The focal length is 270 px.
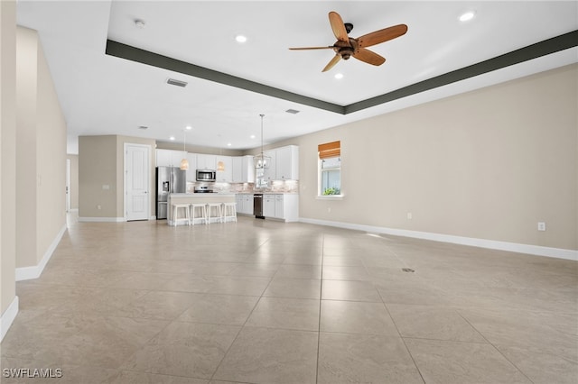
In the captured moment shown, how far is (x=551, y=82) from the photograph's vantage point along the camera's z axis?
12.6 ft

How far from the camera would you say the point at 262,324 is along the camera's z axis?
187cm

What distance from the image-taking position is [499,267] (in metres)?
3.34

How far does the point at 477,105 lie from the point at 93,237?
7.44 m

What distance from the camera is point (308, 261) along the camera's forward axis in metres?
3.55

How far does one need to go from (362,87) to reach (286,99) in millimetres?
1403

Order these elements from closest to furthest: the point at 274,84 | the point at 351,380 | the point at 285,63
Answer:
the point at 351,380 → the point at 285,63 → the point at 274,84

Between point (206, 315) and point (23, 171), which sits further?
point (23, 171)

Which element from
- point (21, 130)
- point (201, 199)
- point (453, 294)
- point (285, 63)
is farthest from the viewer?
point (201, 199)

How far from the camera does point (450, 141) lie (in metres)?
4.96

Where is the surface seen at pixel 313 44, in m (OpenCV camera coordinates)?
(0.32, -1.90, 3.52)

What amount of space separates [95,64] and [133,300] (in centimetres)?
330

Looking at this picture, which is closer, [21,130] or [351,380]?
[351,380]

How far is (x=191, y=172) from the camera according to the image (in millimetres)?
10039

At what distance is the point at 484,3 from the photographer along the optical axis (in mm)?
2736

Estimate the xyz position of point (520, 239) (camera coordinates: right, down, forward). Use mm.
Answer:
(3501, 716, 4133)

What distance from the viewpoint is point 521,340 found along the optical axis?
5.52 feet

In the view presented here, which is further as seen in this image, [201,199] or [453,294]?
[201,199]

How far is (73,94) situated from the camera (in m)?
4.91

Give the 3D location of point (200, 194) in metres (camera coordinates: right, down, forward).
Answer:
(-2.60, 0.07, 7.99)

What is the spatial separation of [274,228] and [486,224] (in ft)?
14.3

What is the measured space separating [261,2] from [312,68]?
160 centimetres

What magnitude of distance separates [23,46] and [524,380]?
15.9ft
